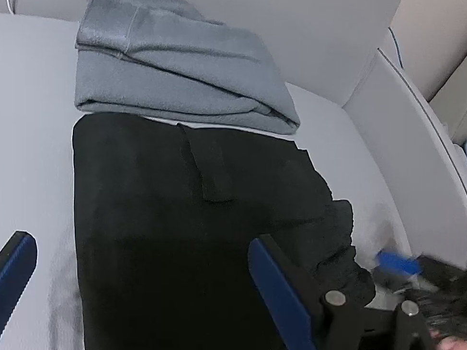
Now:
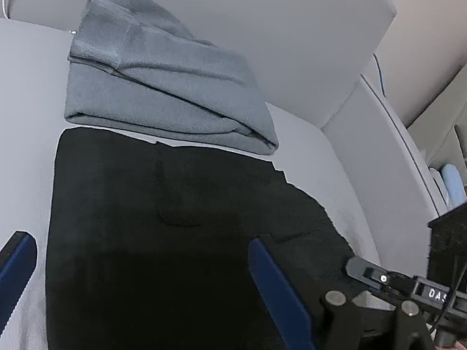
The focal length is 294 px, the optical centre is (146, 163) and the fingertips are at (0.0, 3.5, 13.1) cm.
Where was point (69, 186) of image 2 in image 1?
[91, 172]
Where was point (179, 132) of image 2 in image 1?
[195, 114]
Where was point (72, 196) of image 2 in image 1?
[96, 182]
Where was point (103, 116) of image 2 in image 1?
[114, 101]
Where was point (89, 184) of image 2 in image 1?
[111, 169]
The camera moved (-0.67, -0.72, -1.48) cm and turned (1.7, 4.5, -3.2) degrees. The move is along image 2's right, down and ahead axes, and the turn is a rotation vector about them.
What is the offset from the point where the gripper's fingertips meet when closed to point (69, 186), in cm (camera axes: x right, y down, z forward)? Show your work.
Match in image 1: (91, 172)
Lens distortion: too large to triangulate
Depth by eye ~ 25.4 cm
Right of the camera ~ -6.9 cm
Down from the camera ~ 2.0 cm
From the fingertips = (right, down, depth) - fingertips = (-6.9, 2.0, 25.4) - (0.0, 3.5, 13.1) = (-6.9, -1.5, 12.3) cm
Between the fingers? no
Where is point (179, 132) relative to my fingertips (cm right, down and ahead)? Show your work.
Match in image 1: (195, 114)
Lens distortion: small
With the camera's turn undone = (195, 114) rotated by (-1.7, -4.5, 3.2) degrees = (174, 126)
Parallax in y = 126 - 132 = -6 px, too small to triangulate
Depth by eye ~ 37.8 cm
Right of the camera = (x - centre x) * depth / focal length = (179 - 146) * 37.8 / 294 = 4.2 cm
Down from the camera = (y - centre y) * depth / focal length = (132 - 163) * 37.8 / 294 = -4.0 cm
From the fingertips = (right, down, depth) - fingertips = (4.2, -4.0, 37.8) - (0.0, 3.5, 13.1) = (4.2, -7.5, 24.7) cm
Between the fingers? no
